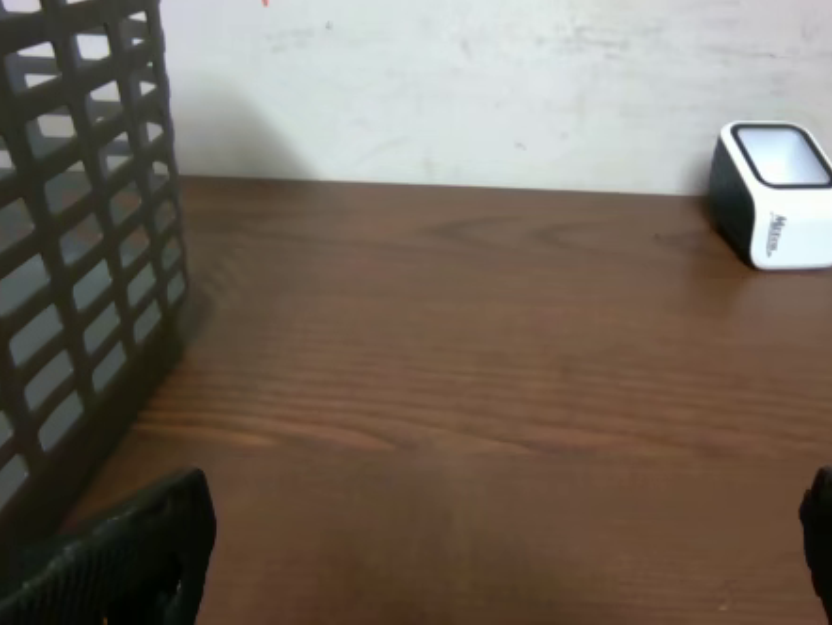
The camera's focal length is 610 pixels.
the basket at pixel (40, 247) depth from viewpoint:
0.228 m
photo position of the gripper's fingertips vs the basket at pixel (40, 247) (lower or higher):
lower
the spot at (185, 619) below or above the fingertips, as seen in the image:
below
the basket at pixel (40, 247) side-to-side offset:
left by 0.174 m
